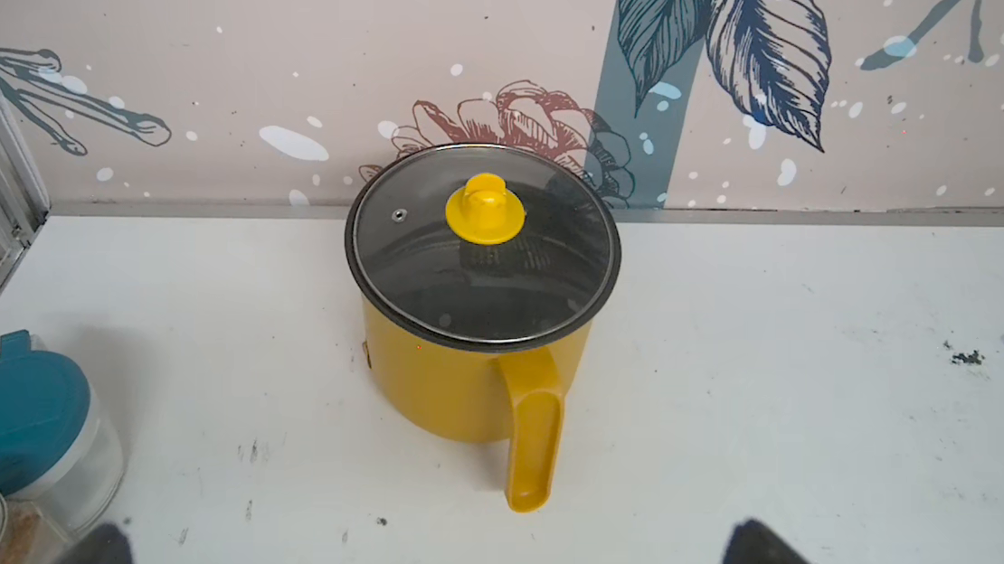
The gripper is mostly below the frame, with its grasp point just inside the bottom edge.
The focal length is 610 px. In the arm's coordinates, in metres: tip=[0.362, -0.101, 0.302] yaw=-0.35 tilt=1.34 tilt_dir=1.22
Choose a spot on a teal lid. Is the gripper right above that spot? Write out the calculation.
Teal lid: pixel (3, 426)
Going straight down, the gripper lands: below the picture
Offset right in the picture ≈ -0.224 m
Offset up in the picture ≈ 0.142 m
Picture right, in the arm's axes = (cos(yaw), sin(yaw)) = (cos(-0.35), sin(-0.35)) = (0.939, -0.343)
Picture up, in the arm's axes = (-sin(yaw), cos(yaw)) = (0.343, 0.939)
Move = offset right · picture right + offset up · picture up = -0.224 · (0.939, -0.343) + 0.142 · (0.343, 0.939) = (-0.162, 0.210) m
Target = tip + move = (0.362, -0.101) + (-0.162, 0.210) = (0.200, 0.109) m
Distance to move = √((-0.162)² + 0.210²) = 0.265 m
Lined up (within 0.02 m)? 0.265 ≥ 0.02, so no
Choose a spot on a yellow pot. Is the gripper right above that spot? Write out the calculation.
Yellow pot: pixel (479, 237)
Going straight down, the gripper lands: below the picture
Offset right in the picture ≈ 0.038 m
Offset up in the picture ≈ 0.227 m
Picture right, in the arm's axes = (cos(yaw), sin(yaw)) = (cos(-0.35), sin(-0.35)) = (0.939, -0.343)
Picture up, in the arm's axes = (-sin(yaw), cos(yaw)) = (0.343, 0.939)
Move = offset right · picture right + offset up · picture up = 0.038 · (0.939, -0.343) + 0.227 · (0.343, 0.939) = (0.114, 0.200) m
Target = tip + move = (0.362, -0.101) + (0.114, 0.200) = (0.476, 0.099) m
Distance to move = √(0.114² + 0.200²) = 0.230 m
Lined up (within 0.02 m)? 0.230 ≥ 0.02, so no
